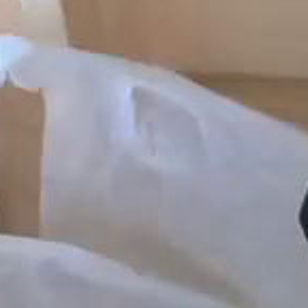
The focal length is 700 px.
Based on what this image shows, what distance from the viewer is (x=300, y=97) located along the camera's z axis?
0.376m

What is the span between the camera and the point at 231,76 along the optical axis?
377 mm

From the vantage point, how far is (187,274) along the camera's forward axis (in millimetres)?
239

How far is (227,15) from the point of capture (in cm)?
35.4

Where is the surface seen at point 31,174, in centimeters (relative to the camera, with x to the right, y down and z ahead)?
(-6.5, 1.0, 36.3)

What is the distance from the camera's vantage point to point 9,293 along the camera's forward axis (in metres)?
0.222

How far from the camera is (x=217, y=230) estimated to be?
0.234m

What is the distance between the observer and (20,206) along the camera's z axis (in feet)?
1.122

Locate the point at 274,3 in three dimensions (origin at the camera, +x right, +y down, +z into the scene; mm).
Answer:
(51, -67, 343)

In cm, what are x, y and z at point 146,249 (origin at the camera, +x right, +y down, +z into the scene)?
(-0.3, 3.2, 23.8)

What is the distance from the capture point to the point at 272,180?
230mm

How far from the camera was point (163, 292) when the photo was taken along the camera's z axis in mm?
233
